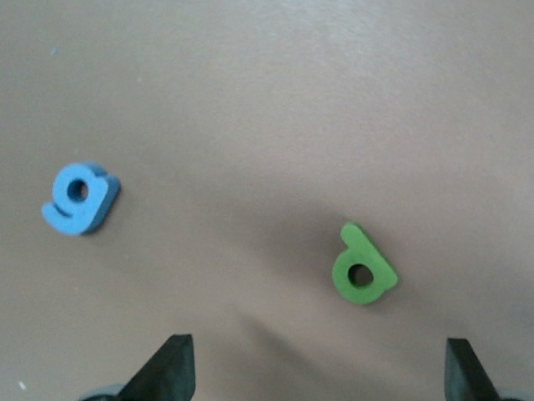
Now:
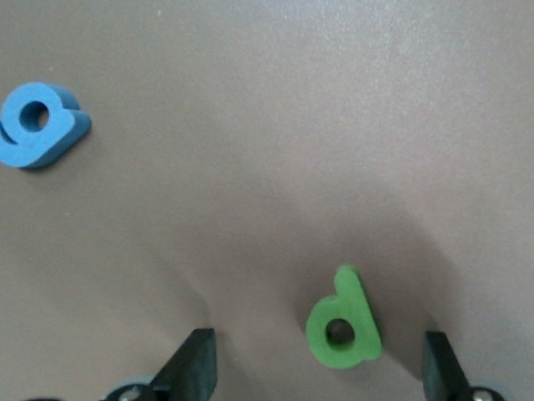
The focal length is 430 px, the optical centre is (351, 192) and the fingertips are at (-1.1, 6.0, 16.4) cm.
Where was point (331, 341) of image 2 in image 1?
[355, 283]
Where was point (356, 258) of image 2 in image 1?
[354, 214]
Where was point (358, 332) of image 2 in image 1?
[374, 270]
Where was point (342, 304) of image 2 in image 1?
[354, 252]
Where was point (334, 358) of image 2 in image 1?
[361, 295]
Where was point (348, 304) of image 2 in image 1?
[358, 250]
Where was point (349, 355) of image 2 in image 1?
[373, 289]
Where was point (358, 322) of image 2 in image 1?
[371, 262]
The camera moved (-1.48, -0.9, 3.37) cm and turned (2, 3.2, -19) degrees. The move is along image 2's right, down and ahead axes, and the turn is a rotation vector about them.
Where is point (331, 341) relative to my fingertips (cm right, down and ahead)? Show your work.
Match in image 1: (355, 283)
Lens distortion: small
Corrected for the turn = (355, 283) rotated by (-2, -3.2, 19) degrees = (299, 291)
Disparity in y = 291 - 341 = -50 px
Pixels from centre = 291 - 192 = 99 px
Depth = (focal length · move down - pixels from centre · move ahead) / disparity = (430 · (-0.9) - 99 · 3.37) / (-50) = (-387 - 333.63) / (-50) = -720.63 / (-50) = 14.4 cm
Right of the camera = (x - centre x) · depth / focal length = (331 - 351) · 14.4 / 430 = -0.7 cm
Down from the camera = (y - centre y) · depth / focal length = (341 - 192) · 14.4 / 430 = 5.0 cm
From the fingertips = (right, down, depth) - fingertips = (-0.7, 5.0, 14.4) - (-1.1, 6.0, 16.4) = (0.4, -1.0, -2.0) cm
Between the fingers? maybe
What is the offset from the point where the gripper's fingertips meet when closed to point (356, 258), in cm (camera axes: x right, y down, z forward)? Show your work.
Match in image 1: (354, 214)
Lens distortion: small
Corrected for the turn = (354, 214) rotated by (-2, -3.2, 19) degrees = (321, 225)
Disparity in x = 321 - 356 = -35 px
Pixels from centre = 321 - 351 = -30 px
Depth = (focal length · move right - pixels from centre · move ahead) / disparity = (430 · (-1.48) - (-30) · 3.37) / (-35) = (-636.4 - (-101.1)) / (-35) = -535.3 / (-35) = 15.3 cm
Right of the camera = (x - centre x) · depth / focal length = (356 - 351) · 15.3 / 430 = 0.2 cm
Down from the camera = (y - centre y) · depth / focal length = (258 - 192) · 15.3 / 430 = 2.3 cm
From the fingertips = (right, down, depth) - fingertips = (0.2, 2.3, 15.3) - (-1.1, 6.0, 16.4) = (1.3, -3.7, -1.1) cm
Between the fingers? no
